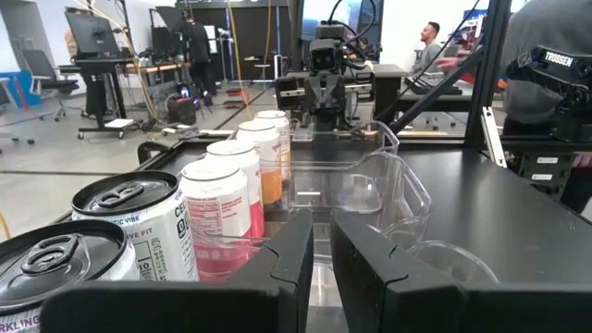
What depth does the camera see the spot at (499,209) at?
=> That's 447 mm.
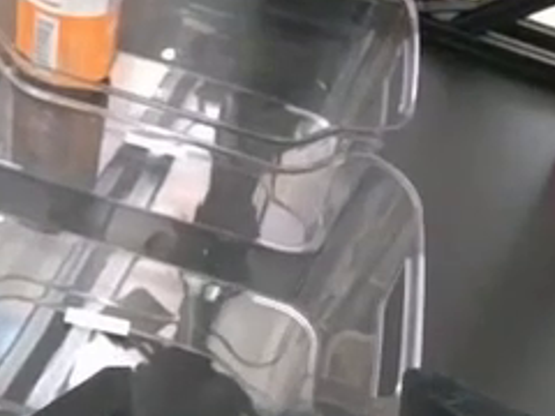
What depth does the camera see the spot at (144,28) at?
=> That's 580 mm.
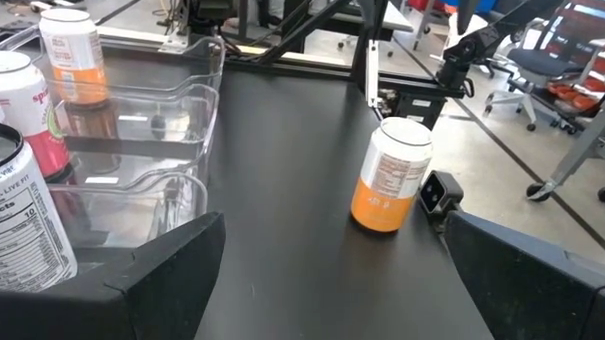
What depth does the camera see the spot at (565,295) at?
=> That's 63 mm.
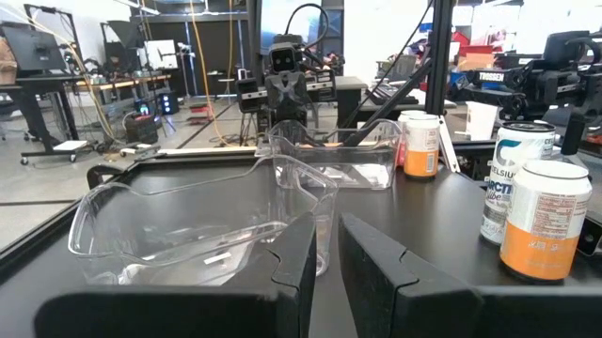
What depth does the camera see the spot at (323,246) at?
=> That's 398 mm.
